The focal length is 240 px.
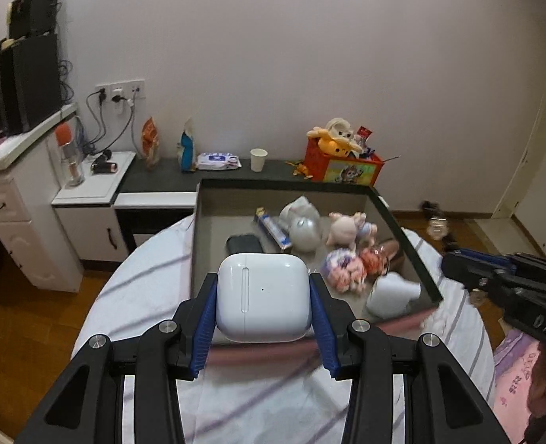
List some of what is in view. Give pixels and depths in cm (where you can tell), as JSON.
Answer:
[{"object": "pink piggy doll", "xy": [347, 228], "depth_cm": 32.8}, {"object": "black flat case", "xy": [244, 244], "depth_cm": 31.1}, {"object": "paper cup", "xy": [258, 159], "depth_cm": 105.3}, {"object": "white desk", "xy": [2, 194]}, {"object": "red toy box", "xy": [341, 164], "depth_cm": 101.4}, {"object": "white earbud case", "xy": [263, 297], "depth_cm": 10.4}]

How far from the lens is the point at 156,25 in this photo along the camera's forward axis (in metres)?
0.660

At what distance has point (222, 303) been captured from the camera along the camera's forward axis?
0.102 meters

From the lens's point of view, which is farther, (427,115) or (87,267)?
(427,115)

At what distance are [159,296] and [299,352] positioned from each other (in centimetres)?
16.3

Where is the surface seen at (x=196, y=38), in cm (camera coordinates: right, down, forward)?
(-30.1, -74.4, 74.7)

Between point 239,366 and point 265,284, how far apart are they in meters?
0.153

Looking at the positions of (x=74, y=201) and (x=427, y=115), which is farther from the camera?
(x=427, y=115)

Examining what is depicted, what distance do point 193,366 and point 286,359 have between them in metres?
0.183

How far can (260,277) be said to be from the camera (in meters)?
0.108

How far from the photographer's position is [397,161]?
1369 mm

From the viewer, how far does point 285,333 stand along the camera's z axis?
101mm

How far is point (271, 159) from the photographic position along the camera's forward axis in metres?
1.199

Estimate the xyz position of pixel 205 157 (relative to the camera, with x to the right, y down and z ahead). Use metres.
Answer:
(-0.308, -0.297, 1.064)

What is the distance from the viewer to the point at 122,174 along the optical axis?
863 mm

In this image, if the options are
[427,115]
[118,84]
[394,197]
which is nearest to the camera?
[118,84]

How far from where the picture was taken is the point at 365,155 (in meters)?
1.085

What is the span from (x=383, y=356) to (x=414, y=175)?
5.694 feet
